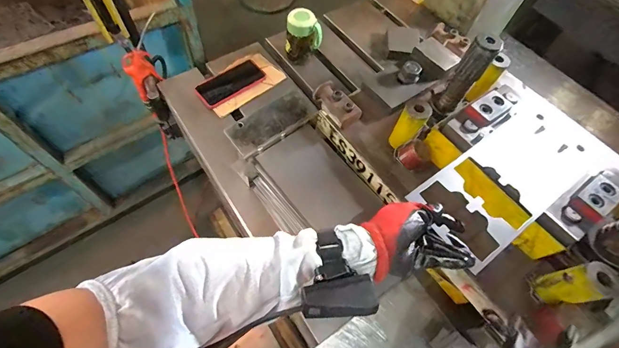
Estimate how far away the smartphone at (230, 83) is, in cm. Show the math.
Opposite edges: (202, 99), (257, 65)
Real size parallel to the image plane ≈ 15.5 cm
Apparent size = √((257 - 202)² + (99 - 65)²) = 65 px
Focal length ≈ 330 px
Depth = focal length · real size / apparent size = 330 · 15.5 / 65 = 78.7 cm
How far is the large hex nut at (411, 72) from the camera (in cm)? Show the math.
Opposite edges: (398, 72), (421, 72)
Real size parallel to the image plane ≈ 4.5 cm
Apparent size = 421 - 398 = 23 px
Depth = focal length · real size / apparent size = 330 · 4.5 / 23 = 64.6 cm
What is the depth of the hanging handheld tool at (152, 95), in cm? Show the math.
Opposite edges: (130, 50), (182, 136)
Real size parallel to the image plane ≈ 24.8 cm
Apparent size = √((182 - 130)² + (136 - 50)²) = 100 px
Depth = focal length · real size / apparent size = 330 · 24.8 / 100 = 81.8 cm
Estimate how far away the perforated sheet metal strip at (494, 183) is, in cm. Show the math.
Opposite edges: (463, 239), (588, 132)
Real size parallel to the image plane ≈ 23.6 cm
Apparent size = √((588 - 463)² + (239 - 132)²) = 165 px
Depth = focal length · real size / apparent size = 330 · 23.6 / 165 = 47.2 cm
